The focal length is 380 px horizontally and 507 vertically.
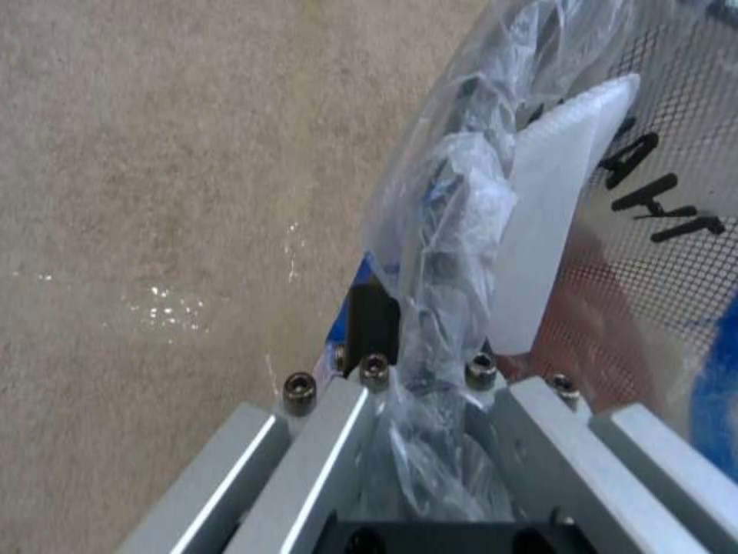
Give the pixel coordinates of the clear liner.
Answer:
(453,231)

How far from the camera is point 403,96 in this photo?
58.0 cm

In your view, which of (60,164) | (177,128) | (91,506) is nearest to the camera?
(91,506)

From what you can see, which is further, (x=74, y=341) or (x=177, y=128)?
(x=177, y=128)

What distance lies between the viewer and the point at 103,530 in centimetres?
30.8

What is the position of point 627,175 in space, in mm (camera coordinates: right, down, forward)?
(121, -34, 174)

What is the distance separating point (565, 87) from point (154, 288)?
15.27 inches

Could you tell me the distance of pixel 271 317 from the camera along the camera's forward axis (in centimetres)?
40.8

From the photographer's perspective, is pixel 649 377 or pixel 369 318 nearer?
pixel 369 318

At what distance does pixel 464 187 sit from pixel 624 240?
0.14m

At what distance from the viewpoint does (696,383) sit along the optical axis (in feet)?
0.61

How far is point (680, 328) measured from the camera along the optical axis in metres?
0.19

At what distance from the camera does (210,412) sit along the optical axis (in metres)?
0.36

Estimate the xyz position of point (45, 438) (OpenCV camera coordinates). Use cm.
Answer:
(-27.5, 10.6, 31.8)

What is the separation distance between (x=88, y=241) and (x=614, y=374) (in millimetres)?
461

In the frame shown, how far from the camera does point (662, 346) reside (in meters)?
0.19

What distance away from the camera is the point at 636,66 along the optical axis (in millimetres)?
144

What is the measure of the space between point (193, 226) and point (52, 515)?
22.7 centimetres
